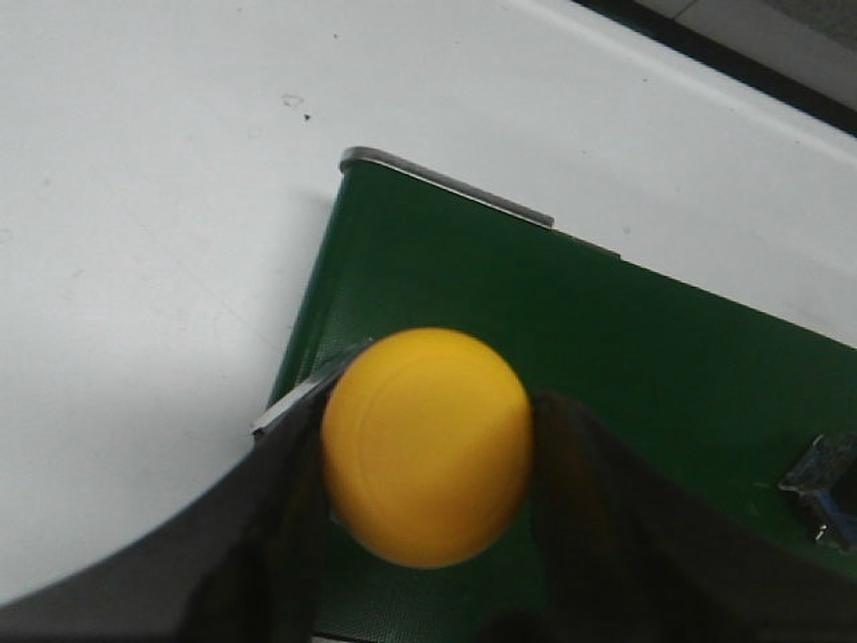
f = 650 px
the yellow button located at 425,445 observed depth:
4 inches
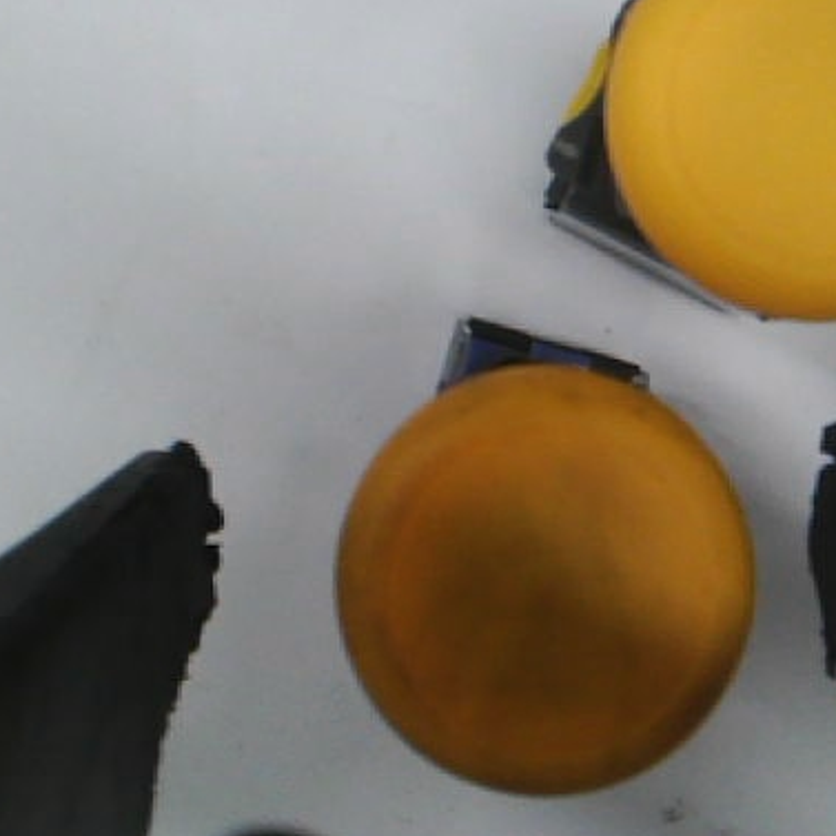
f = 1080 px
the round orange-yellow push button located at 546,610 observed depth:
4 inches
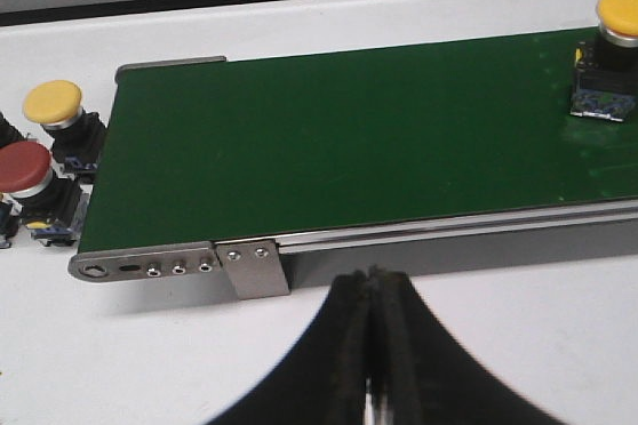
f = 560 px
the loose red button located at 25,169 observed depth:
13 inches
